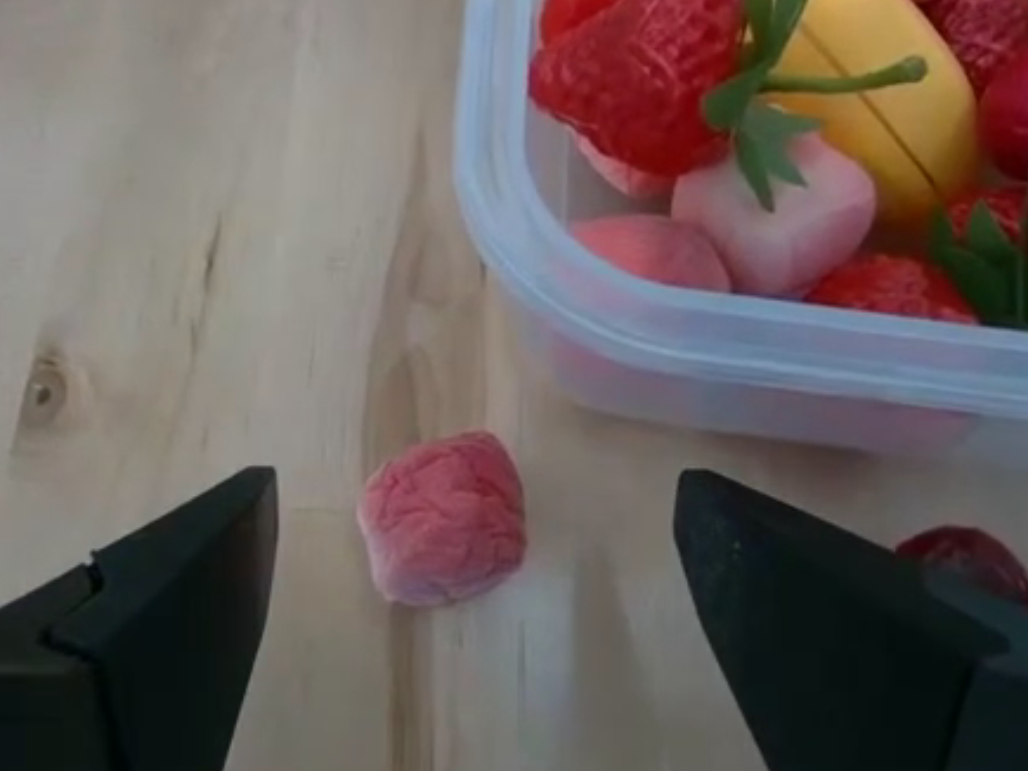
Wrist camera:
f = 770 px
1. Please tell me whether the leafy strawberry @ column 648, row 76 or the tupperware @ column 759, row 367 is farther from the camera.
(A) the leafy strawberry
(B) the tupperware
A
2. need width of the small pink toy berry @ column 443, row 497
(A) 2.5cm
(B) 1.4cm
A
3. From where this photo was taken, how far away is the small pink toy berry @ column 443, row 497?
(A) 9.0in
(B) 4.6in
B
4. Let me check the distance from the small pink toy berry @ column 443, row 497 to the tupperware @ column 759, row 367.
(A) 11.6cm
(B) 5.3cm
B
